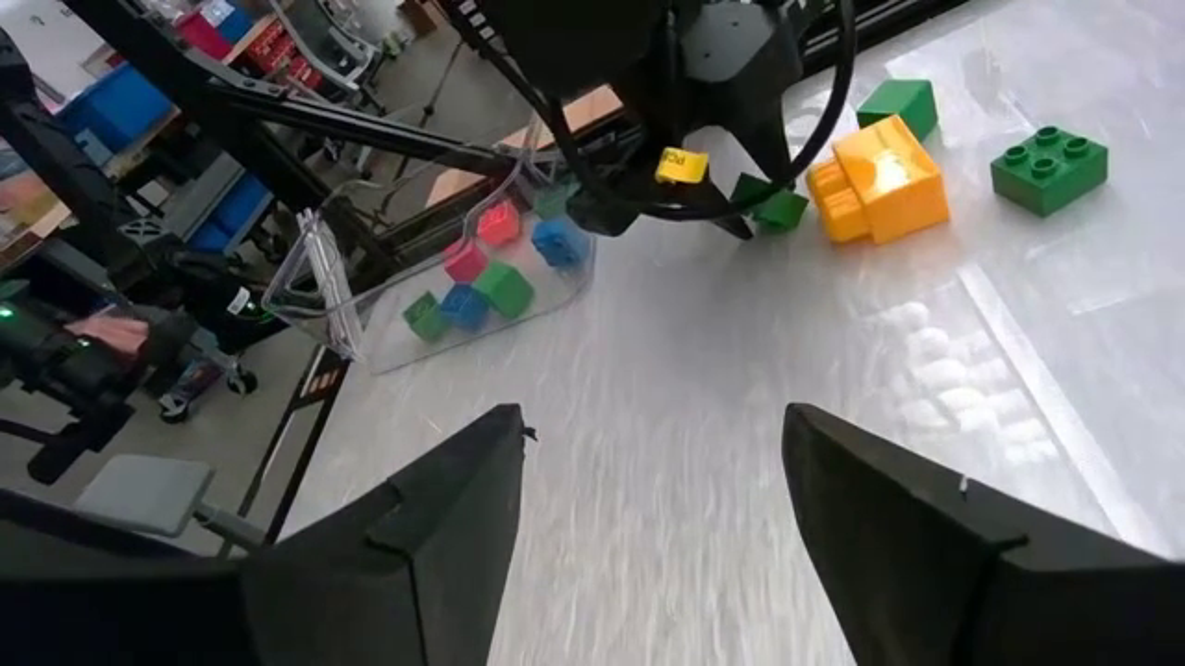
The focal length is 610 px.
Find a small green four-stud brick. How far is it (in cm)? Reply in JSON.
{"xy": [1047, 169], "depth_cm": 27.6}
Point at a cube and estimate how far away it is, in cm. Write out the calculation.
Pixel: (504, 287)
Endpoints: (485, 270), (525, 309)
Apparent size = √((525 − 485)² + (309 − 270)²) = 56 px
Real size ≈ 4.4 cm
Depth = focal length × real size / apparent size = 610 × 4.4 / 56 = 47.9 cm
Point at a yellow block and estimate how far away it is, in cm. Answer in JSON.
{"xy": [878, 193], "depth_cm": 30.9}
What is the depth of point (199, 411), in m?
3.032
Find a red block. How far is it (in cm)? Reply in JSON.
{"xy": [467, 261], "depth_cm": 43.6}
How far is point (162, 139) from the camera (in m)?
2.917
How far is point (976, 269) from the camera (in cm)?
29.1
